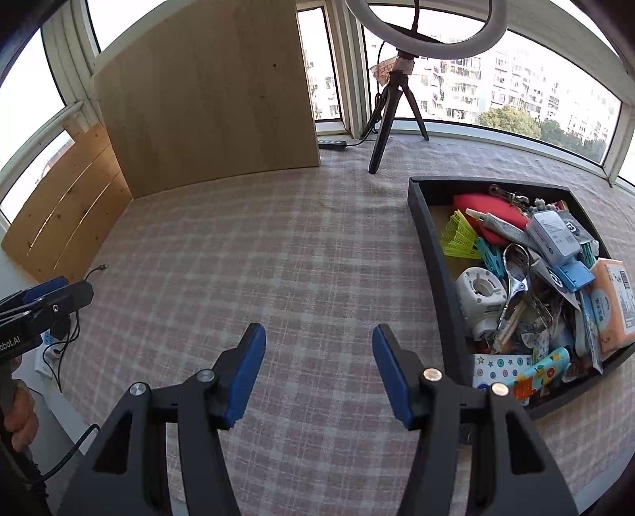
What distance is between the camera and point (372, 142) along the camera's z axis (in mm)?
462

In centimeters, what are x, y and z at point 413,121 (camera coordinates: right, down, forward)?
(22.0, -32.7, 46.4)

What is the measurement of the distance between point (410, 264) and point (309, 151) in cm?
27.4

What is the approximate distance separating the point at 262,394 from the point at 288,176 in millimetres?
360

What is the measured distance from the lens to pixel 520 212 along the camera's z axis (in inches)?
9.72

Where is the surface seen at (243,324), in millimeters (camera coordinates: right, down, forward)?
(-88, 71, 274)

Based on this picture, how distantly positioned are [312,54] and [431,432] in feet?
1.935

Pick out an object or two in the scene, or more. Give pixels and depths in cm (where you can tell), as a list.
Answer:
- red pouch (493, 204): 25.4 cm
- yellow shuttlecock (458, 234): 23.6 cm
- white round gadget (480, 290): 20.8 cm
- black tray (437, 254): 23.2 cm
- orange tissue pack (613, 302)

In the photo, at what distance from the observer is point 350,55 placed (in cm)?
32.1

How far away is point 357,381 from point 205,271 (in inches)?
10.00

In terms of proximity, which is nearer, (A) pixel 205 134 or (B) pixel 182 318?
(B) pixel 182 318

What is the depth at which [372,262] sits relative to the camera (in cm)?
29.5

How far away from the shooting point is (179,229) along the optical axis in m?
0.402

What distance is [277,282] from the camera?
0.300 metres

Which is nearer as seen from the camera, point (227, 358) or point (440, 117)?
point (227, 358)

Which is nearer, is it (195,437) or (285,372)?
(195,437)

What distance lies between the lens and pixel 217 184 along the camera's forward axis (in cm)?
46.3

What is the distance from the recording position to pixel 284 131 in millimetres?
390
